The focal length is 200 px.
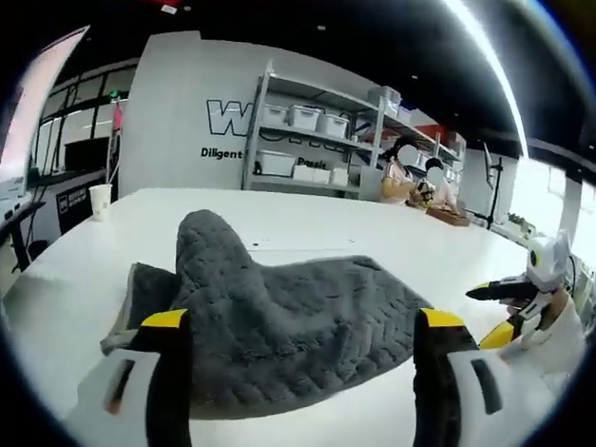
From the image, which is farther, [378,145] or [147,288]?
[378,145]

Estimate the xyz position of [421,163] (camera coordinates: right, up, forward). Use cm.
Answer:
(212.7, 104.5, 288.2)

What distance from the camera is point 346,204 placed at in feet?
3.043

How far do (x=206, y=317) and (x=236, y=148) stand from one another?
2565mm

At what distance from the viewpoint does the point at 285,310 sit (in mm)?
179

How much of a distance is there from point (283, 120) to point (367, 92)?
1856 mm

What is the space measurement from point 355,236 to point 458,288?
0.296 meters

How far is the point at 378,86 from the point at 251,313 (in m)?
3.959

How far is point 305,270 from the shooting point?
261mm

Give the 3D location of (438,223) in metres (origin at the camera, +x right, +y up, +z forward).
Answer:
(0.802, 0.003, 0.944)

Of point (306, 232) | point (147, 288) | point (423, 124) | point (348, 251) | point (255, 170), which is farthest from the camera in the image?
point (423, 124)

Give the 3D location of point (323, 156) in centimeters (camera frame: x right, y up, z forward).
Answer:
(37.6, 98.9, 283.6)

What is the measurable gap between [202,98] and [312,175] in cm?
173.2

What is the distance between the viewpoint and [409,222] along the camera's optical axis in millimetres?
808

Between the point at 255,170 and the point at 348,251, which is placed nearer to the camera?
the point at 348,251

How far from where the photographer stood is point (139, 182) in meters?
1.866

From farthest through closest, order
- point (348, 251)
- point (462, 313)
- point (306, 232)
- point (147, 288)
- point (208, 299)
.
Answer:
point (306, 232) → point (348, 251) → point (462, 313) → point (147, 288) → point (208, 299)

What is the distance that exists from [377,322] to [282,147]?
2662 millimetres

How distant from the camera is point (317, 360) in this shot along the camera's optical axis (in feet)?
0.420

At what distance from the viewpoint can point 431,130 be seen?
360.9 cm

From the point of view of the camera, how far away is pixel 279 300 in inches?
7.67

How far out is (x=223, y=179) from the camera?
2.430 meters

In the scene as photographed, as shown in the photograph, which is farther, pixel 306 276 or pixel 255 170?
pixel 255 170
